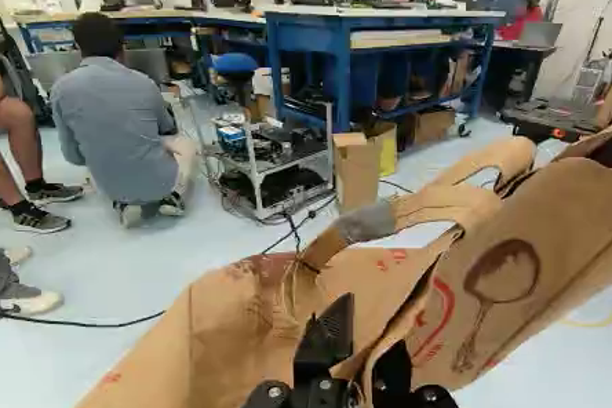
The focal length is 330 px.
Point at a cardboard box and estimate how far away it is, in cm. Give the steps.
Pixel: (356, 155)
Edges: (335, 172), (378, 170)
Size in the image = sqrt((378 - 335)**2 + (172 - 170)**2) = 43 px
Actual size ~ 22.9 cm
Distance = focal length * actual size / size in the image = 330 * 22.9 / 43 = 175.7 cm
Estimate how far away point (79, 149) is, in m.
1.426
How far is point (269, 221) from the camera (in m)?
1.860
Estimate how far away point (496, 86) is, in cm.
441.3
